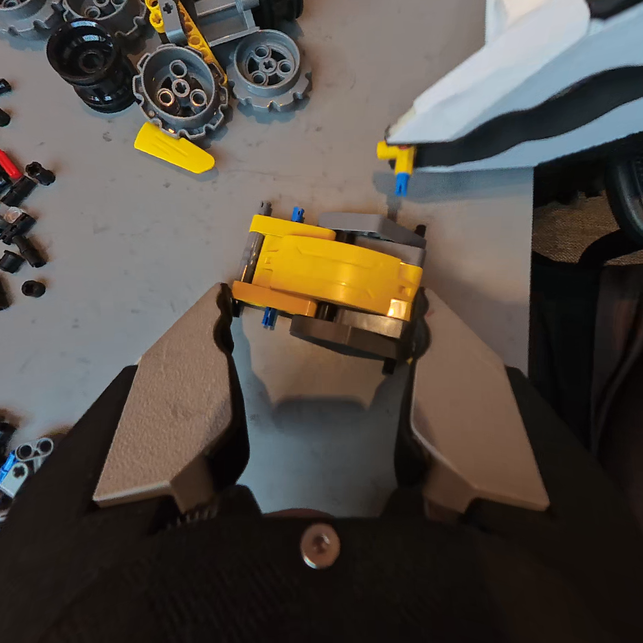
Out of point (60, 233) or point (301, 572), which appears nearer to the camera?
point (301, 572)

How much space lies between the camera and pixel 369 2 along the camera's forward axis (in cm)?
16.9

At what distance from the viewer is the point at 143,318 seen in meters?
0.150

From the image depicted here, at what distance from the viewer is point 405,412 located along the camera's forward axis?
0.256 ft

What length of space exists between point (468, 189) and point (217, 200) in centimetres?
12.1

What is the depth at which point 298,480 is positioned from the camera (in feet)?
0.469

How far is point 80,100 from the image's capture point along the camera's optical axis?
162 millimetres

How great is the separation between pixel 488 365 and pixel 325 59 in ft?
0.557

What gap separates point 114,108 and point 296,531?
7.83 inches

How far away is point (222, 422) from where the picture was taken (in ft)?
0.242

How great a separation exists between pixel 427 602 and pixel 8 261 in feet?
0.639

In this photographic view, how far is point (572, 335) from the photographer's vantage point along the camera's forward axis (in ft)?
0.799

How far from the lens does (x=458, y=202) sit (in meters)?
0.157

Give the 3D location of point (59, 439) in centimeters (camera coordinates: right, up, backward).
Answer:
(-11.1, -5.0, -14.1)

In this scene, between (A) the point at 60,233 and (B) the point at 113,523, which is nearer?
(B) the point at 113,523

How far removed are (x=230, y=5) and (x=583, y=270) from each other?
30.1 centimetres

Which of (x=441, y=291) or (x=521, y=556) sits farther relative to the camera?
(x=441, y=291)

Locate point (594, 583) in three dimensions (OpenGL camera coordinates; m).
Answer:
(0.041, -0.039, -0.049)

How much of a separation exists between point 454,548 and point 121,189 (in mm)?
185

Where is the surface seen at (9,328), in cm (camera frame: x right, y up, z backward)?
(-14.0, -0.3, -14.9)

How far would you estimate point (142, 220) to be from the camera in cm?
15.6
